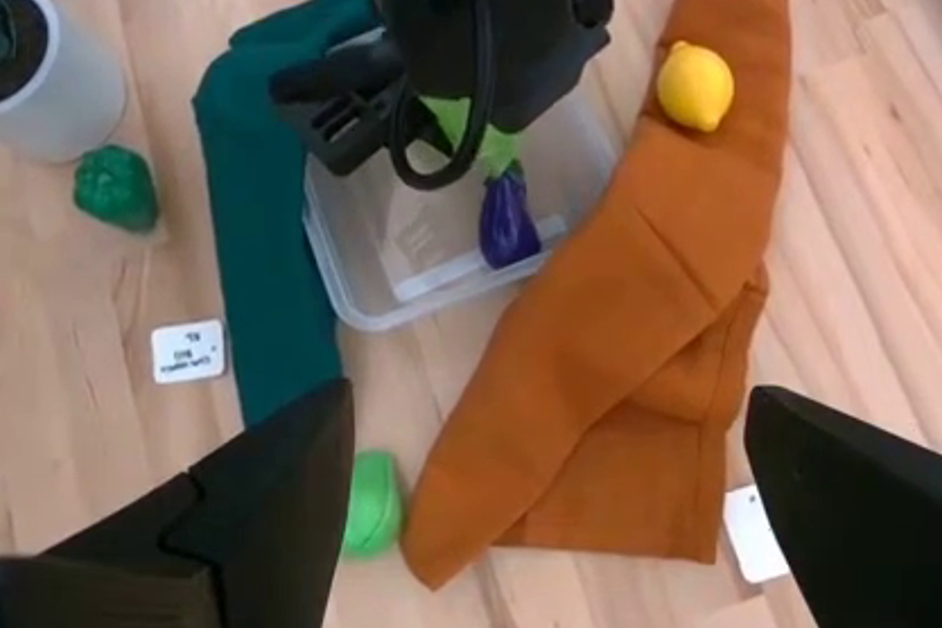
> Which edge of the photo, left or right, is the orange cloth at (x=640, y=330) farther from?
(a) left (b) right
a
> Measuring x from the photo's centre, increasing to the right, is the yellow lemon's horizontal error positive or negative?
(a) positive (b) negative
a
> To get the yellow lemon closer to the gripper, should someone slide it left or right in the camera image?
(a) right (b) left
b
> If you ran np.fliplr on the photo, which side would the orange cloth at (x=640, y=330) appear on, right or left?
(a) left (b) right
a
